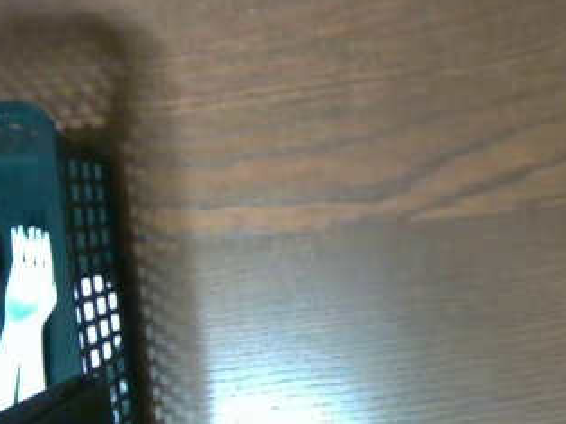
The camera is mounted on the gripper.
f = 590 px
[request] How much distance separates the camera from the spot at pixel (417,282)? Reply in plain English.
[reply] Along the camera's viewing axis, the spot at pixel (417,282) is 33.9 centimeters out.
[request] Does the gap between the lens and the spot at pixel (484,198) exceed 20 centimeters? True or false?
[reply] True
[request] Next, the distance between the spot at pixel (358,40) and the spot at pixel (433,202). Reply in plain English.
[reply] The Euclidean distance from the spot at pixel (358,40) to the spot at pixel (433,202) measures 10.5 centimeters.
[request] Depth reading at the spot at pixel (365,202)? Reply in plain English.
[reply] From the lens, the spot at pixel (365,202) is about 34.4 centimeters away.
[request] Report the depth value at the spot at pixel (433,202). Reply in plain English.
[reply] The spot at pixel (433,202) is at a depth of 33.6 centimeters.
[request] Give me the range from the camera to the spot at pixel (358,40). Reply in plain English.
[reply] Looking through the camera, the spot at pixel (358,40) is about 34.2 centimeters away.
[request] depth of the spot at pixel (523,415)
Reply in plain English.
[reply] The camera sees the spot at pixel (523,415) at a depth of 32.9 centimeters.
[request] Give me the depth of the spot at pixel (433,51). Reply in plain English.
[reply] The camera is separated from the spot at pixel (433,51) by 33.4 centimeters.
